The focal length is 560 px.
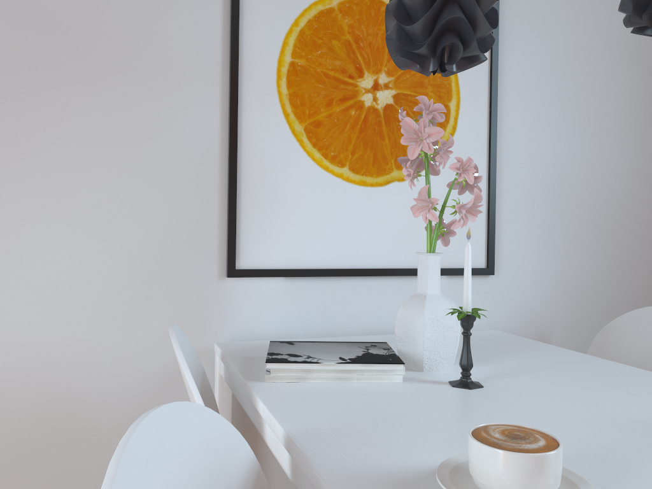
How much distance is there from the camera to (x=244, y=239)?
4.77ft

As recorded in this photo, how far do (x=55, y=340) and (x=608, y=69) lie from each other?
1823 millimetres

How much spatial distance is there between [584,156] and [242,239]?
1.14 metres

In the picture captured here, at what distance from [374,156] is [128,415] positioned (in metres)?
0.93

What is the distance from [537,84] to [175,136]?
1114 millimetres

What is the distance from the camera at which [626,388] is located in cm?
104

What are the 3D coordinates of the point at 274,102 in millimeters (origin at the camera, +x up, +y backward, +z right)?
(356, -1476, -92)

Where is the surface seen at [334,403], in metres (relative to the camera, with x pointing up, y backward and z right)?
(-0.27, -0.92, 0.04)

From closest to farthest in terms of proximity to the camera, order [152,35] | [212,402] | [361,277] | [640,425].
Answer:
1. [640,425]
2. [212,402]
3. [152,35]
4. [361,277]

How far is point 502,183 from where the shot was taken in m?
1.71

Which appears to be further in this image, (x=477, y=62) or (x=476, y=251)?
(x=476, y=251)

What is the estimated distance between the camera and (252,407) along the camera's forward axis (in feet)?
3.38

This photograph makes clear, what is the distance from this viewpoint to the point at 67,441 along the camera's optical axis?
134 cm

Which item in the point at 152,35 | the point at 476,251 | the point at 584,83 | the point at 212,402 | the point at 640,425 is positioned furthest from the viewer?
the point at 584,83

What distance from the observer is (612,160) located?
1.84 meters

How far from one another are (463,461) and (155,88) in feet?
3.67

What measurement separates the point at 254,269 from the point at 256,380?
0.45m

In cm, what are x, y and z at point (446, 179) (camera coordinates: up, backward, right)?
(17, -163, 40)

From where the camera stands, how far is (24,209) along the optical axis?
1307 millimetres

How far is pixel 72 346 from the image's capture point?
134 centimetres

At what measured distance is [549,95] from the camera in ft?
5.76
